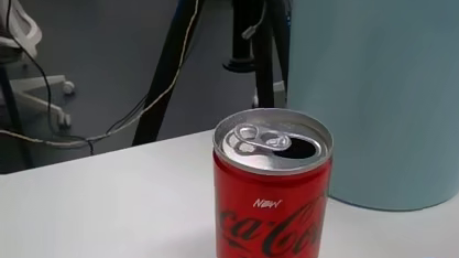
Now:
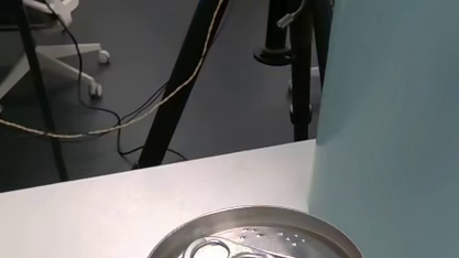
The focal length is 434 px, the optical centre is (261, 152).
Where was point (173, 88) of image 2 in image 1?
[154, 97]
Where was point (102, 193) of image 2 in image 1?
[126, 159]
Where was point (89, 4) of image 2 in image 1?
[50, 40]
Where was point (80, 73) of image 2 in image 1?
[49, 104]
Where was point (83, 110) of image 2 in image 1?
[53, 140]
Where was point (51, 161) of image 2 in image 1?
hidden
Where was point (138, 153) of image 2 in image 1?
hidden
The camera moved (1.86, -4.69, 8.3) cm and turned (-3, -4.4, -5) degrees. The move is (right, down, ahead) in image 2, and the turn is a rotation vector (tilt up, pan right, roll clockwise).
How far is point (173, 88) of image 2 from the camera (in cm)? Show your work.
Same point in image 1: (154, 97)
Lens distortion: small
Without the rotation = (154, 97) rotated by (3, 4.4, 5) degrees = (194, 67)
Parallax in x = 194 - 173 = 21 px
Pixels from centre = 194 - 261 = -67 px
Depth = (focal length * move right - pixels from centre * move ahead) / parallax = (434 * 1.86 - (-67) * 8.3) / 21 = (807.24 - (-556.1)) / 21 = 1363.34 / 21 = 64.9 cm
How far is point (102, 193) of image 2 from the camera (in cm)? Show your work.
Same point in image 1: (126, 159)
Lens distortion: small
Without the rotation = (126, 159) rotated by (3, 4.4, 5) degrees = (162, 126)
Parallax in y = 126 - 193 = -67 px
Pixels from centre = 126 - 152 = -26 px
Depth = (focal length * move down - pixels from centre * move ahead) / parallax = (434 * (-4.69) - (-26) * 8.3) / (-67) = (-2035.46 - (-215.8)) / (-67) = -1819.66 / (-67) = 27.2 cm
